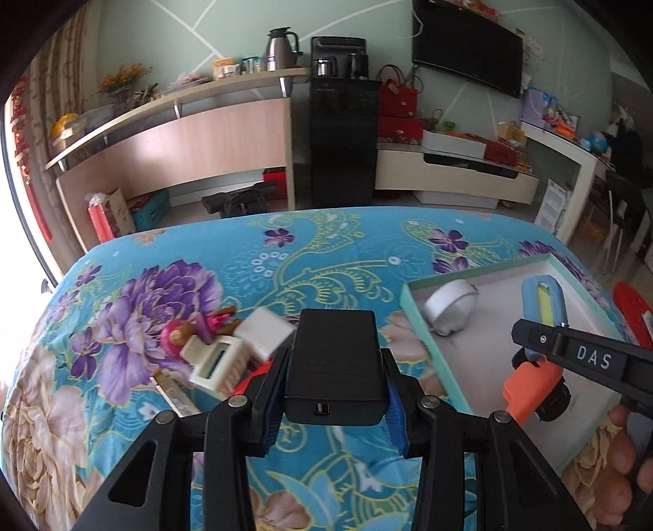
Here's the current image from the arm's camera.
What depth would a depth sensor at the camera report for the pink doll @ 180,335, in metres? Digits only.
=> 0.184
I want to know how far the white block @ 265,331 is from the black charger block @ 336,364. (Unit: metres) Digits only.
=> 0.130
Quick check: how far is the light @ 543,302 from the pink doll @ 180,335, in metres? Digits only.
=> 0.299
